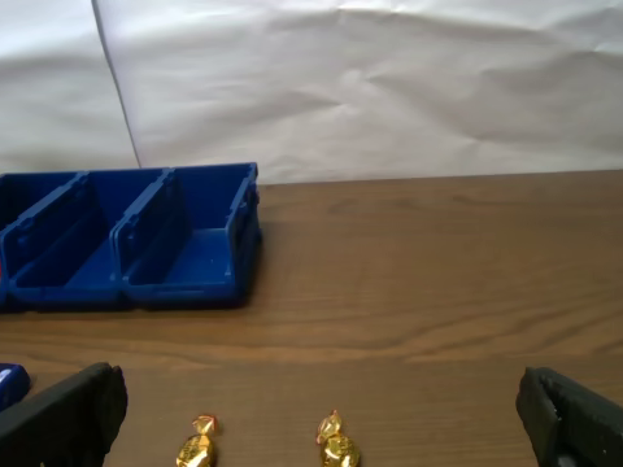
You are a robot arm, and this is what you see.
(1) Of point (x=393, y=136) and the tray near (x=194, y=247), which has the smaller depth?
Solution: The tray near (x=194, y=247)
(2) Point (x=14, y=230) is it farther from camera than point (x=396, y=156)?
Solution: No
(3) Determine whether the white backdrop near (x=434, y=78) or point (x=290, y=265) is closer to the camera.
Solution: Point (x=290, y=265)
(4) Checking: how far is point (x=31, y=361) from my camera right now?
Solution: 34.5 cm
